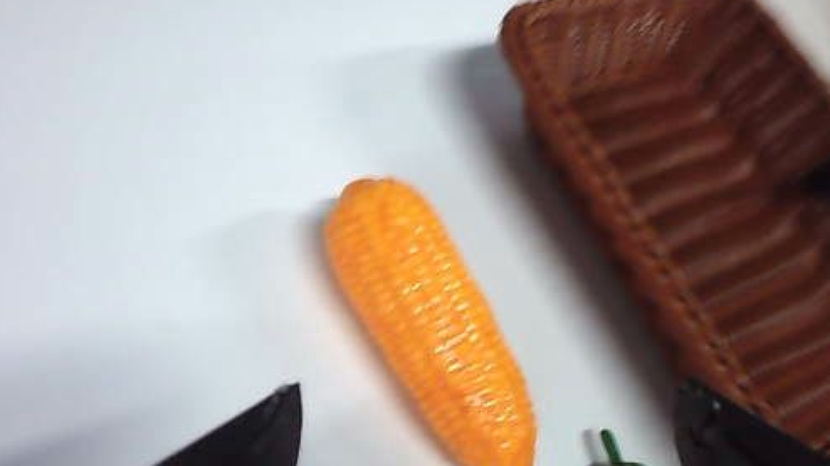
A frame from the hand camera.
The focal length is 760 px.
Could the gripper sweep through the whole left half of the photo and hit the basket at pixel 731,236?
no
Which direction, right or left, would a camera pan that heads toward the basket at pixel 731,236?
right
